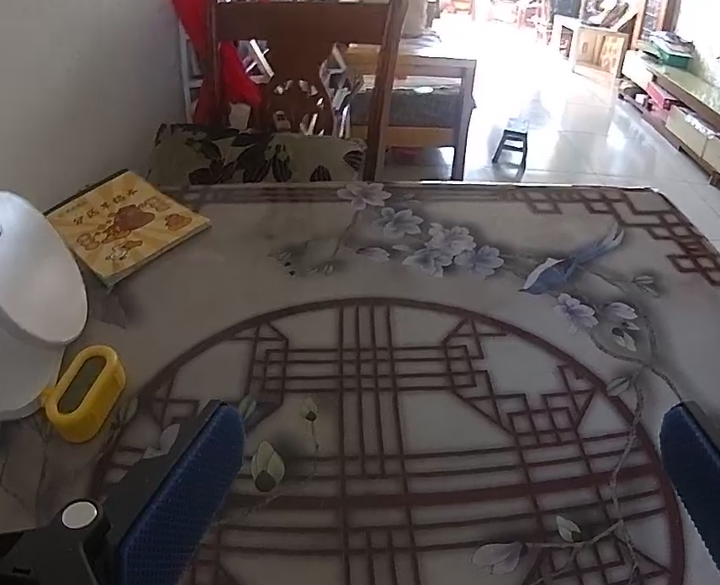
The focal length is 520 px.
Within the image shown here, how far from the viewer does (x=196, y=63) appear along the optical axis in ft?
3.48

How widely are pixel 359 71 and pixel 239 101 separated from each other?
1054mm

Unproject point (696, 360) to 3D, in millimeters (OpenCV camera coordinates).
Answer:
(316, 70, 413)

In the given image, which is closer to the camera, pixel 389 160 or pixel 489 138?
pixel 389 160

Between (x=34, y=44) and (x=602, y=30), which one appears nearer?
(x=34, y=44)

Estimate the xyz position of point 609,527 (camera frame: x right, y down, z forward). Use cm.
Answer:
(16.5, 16.7, 30.1)

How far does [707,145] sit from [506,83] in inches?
63.68

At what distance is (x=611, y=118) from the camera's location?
3.09 metres

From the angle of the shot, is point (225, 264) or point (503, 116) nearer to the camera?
point (225, 264)

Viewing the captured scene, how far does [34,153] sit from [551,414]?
0.69 metres

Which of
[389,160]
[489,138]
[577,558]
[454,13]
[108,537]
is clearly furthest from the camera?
[454,13]

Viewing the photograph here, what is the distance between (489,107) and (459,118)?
1.16 m

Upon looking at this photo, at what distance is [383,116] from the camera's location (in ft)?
3.15

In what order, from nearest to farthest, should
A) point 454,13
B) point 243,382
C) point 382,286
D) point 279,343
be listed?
point 243,382, point 279,343, point 382,286, point 454,13

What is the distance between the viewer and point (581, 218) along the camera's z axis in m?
0.62

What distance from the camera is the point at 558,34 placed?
4.18 metres

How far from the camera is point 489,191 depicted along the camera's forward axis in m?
0.67

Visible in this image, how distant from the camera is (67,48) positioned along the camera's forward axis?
612mm

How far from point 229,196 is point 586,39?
15.008ft

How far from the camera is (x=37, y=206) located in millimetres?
602

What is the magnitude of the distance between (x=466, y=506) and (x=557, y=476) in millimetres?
72

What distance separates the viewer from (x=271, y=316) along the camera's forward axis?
1.582 feet

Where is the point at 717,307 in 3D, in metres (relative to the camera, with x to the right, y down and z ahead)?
(0.390, 0.021, 0.472)
